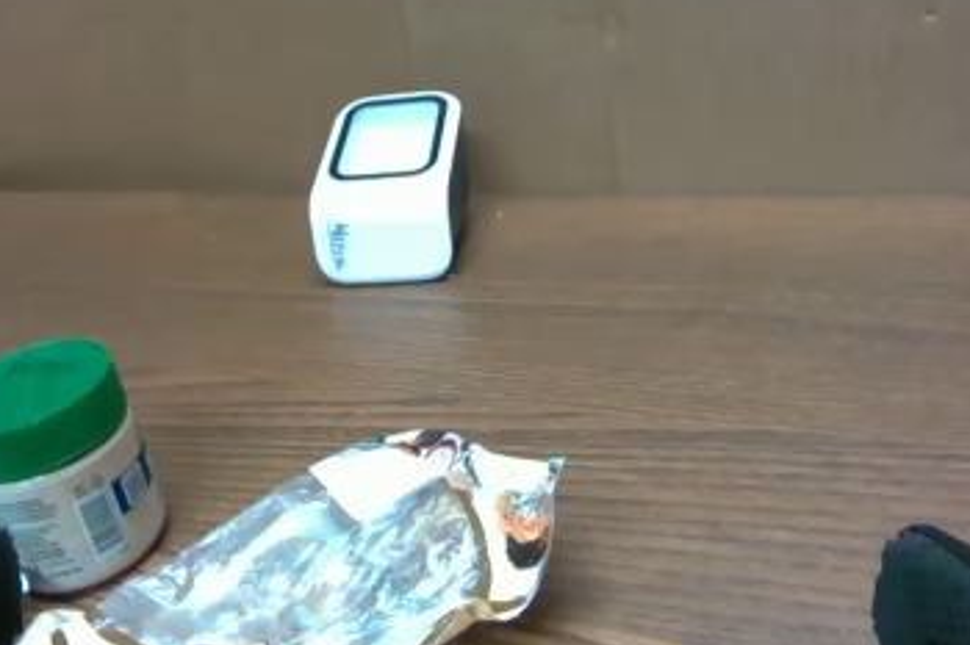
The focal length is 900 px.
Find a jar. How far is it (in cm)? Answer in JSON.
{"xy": [37, 419], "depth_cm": 32.9}
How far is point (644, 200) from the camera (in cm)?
63.0
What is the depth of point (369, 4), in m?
0.66
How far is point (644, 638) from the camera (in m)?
0.30
